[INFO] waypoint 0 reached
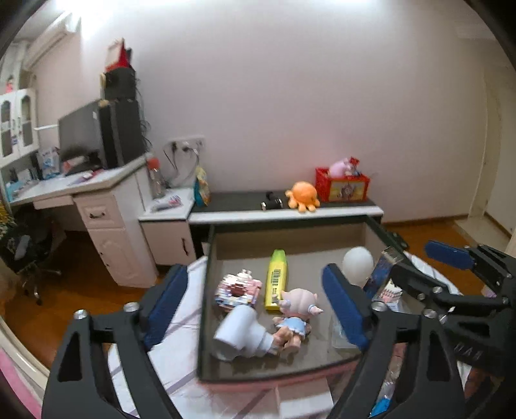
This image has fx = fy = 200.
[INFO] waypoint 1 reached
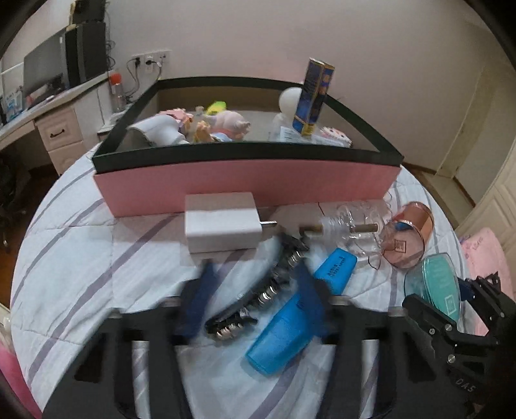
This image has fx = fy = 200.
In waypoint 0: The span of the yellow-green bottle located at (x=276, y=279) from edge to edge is 0.028 m.
